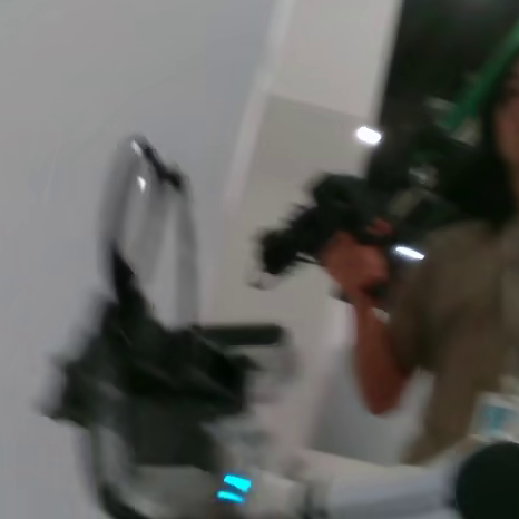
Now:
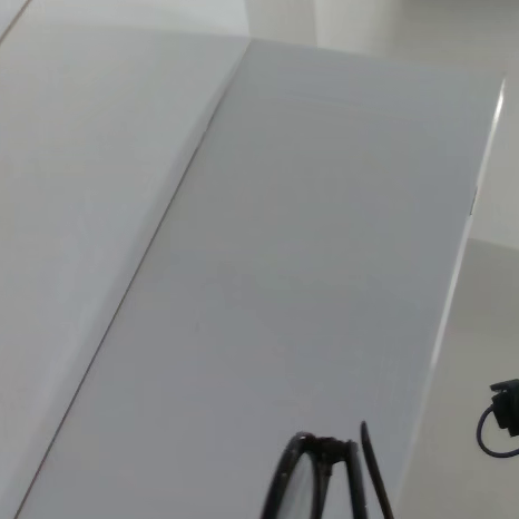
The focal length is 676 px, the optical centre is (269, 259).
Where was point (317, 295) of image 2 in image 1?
[96, 151]
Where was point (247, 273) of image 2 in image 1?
[12, 127]
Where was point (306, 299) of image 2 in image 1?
[84, 155]
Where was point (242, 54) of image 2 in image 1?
out of view
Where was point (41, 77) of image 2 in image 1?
out of view
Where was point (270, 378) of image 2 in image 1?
[46, 242]
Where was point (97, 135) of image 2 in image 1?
out of view
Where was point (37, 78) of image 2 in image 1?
out of view
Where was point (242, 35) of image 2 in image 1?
out of view
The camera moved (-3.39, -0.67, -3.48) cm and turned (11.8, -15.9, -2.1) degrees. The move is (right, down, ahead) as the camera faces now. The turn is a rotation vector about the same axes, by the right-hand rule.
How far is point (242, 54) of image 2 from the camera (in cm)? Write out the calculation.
Match in image 1: out of view, so can't triangulate
Depth by eye: about 108.2 cm
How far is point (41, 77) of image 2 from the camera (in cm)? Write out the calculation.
Match in image 1: out of view, so can't triangulate
Depth by eye: about 63.7 cm
